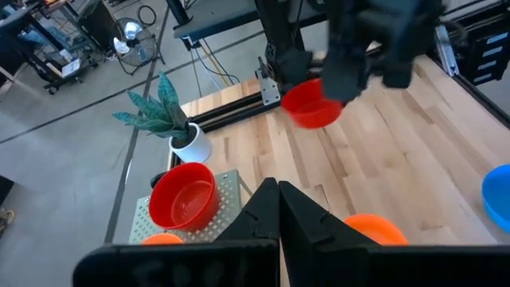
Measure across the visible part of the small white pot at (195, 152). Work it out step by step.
Actual size ≈ 9.0 cm
Opposite edges: (178, 156), (205, 136)
Size in pixels = √((205 - 178)² + (156 - 136)²) = 34 px
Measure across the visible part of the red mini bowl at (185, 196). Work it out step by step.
Actual size ≈ 12.4 cm
Opposite edges: (152, 192), (219, 200)
Size in pixels = √((219 - 152)² + (200 - 192)²) = 67 px
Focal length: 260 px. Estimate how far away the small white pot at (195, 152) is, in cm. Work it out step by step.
Depth = focal length · actual size / size in pixels = 260 · 9.0 / 34 = 68.8 cm
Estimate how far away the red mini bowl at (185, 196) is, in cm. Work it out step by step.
Depth = focal length · actual size / size in pixels = 260 · 12.4 / 67 = 48.1 cm
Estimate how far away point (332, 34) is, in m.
0.35
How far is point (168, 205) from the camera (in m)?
0.47
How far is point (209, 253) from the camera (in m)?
0.04
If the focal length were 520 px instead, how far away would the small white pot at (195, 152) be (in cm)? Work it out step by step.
Depth = focal length · actual size / size in pixels = 520 · 9.0 / 34 = 137.6 cm
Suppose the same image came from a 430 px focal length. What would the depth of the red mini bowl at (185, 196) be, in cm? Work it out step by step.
Depth = focal length · actual size / size in pixels = 430 · 12.4 / 67 = 79.6 cm
